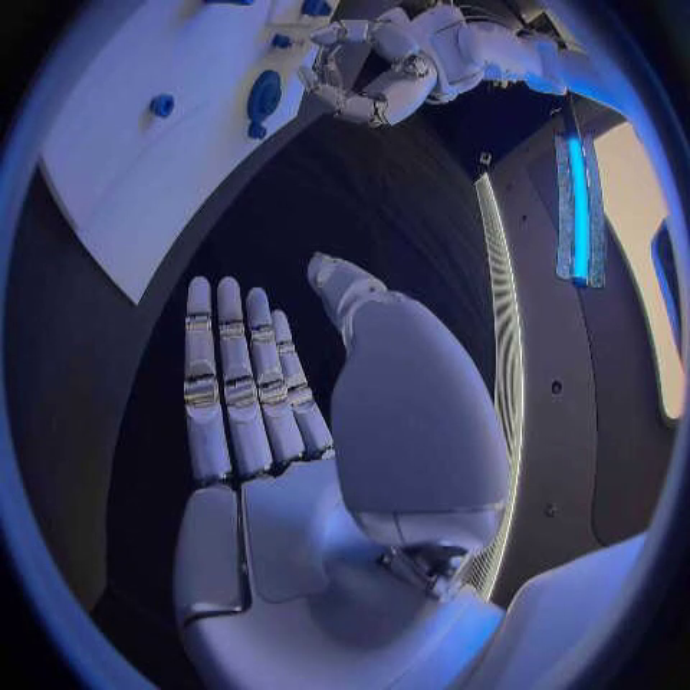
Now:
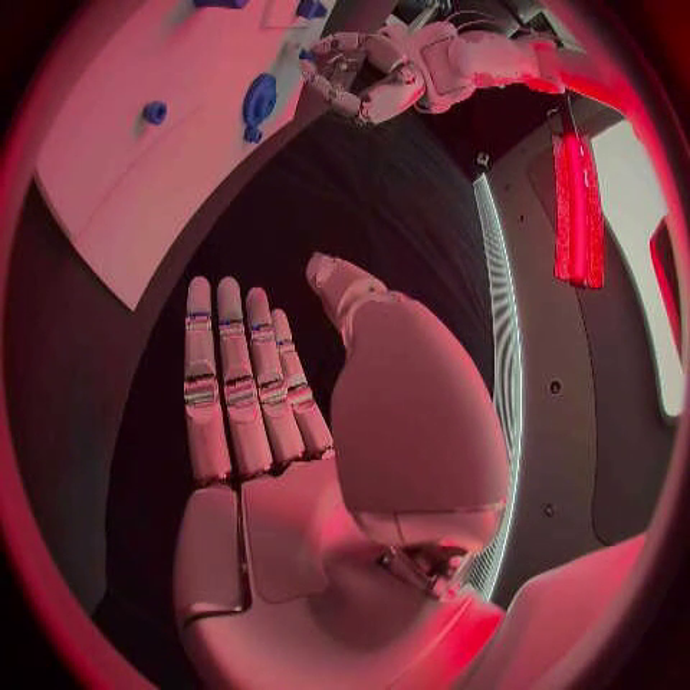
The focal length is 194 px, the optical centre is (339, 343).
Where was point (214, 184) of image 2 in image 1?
[217, 182]
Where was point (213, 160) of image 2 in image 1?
[215, 158]
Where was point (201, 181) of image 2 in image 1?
[204, 179]
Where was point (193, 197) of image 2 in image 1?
[195, 195]
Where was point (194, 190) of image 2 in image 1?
[196, 188]
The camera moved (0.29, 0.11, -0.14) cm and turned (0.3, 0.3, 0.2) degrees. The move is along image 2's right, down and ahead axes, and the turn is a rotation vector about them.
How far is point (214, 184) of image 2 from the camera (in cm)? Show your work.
Match in image 1: (217, 182)
Lens distortion: too large to triangulate
Estimated depth: about 19.5 cm
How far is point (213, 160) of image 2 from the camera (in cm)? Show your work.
Match in image 1: (215, 158)
Lens distortion: too large to triangulate
Estimated depth: about 16.4 cm
